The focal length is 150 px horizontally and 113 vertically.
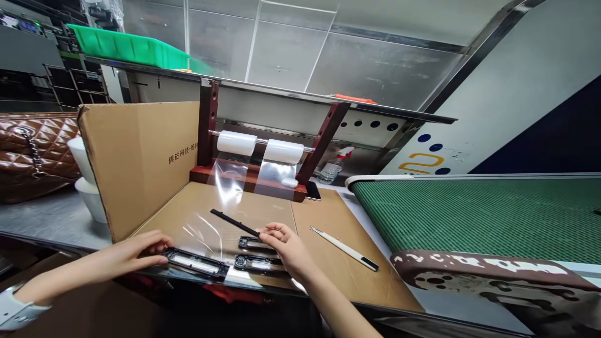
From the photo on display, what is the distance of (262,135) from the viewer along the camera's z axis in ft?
2.137

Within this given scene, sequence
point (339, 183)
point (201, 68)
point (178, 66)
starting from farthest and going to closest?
point (339, 183) > point (201, 68) > point (178, 66)

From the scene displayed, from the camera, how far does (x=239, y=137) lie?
1.427ft

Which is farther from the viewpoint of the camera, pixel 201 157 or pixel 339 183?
pixel 339 183

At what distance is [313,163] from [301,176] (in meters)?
0.083

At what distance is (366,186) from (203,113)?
2.022ft

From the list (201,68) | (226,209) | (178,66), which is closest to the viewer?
(226,209)

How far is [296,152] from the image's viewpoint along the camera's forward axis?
0.483m

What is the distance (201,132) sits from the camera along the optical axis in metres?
0.413

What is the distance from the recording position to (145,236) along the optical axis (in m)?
0.204

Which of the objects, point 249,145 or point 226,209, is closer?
point 226,209

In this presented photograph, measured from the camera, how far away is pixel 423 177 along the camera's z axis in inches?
25.43

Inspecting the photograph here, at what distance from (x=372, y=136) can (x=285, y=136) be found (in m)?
0.352

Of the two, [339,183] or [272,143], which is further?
[339,183]

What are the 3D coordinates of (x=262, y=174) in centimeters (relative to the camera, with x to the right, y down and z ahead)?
(-11.4, 2.2, 45.3)

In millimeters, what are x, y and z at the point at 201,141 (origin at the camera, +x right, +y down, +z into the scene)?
(-315, -120, 431)

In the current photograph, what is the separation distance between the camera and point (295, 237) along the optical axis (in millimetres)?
294

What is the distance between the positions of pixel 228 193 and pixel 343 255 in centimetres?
33.0

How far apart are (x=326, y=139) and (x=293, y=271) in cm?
40.7

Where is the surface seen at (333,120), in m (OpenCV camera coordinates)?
(0.084, -0.173, 0.447)

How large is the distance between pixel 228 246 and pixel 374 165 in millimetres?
732

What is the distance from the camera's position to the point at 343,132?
2.340 feet

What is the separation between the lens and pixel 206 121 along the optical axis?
1.294 feet
